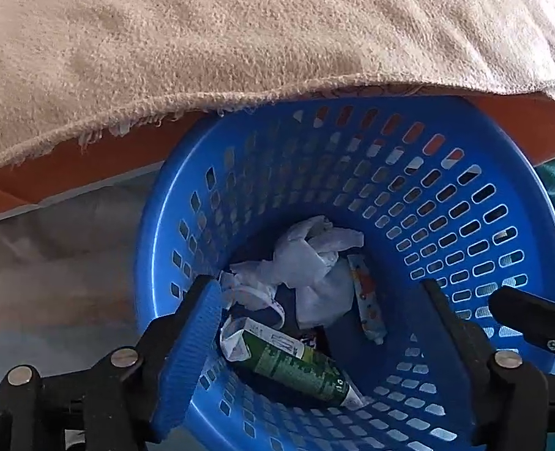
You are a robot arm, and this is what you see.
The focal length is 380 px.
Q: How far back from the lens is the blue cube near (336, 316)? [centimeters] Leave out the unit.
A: No blue cube in this image.
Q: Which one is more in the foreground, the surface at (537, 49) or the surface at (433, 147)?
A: surface at (537, 49)
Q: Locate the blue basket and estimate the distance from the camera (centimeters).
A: (495, 193), 23.3 cm
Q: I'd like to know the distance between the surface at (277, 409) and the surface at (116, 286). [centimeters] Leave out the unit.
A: 22.2
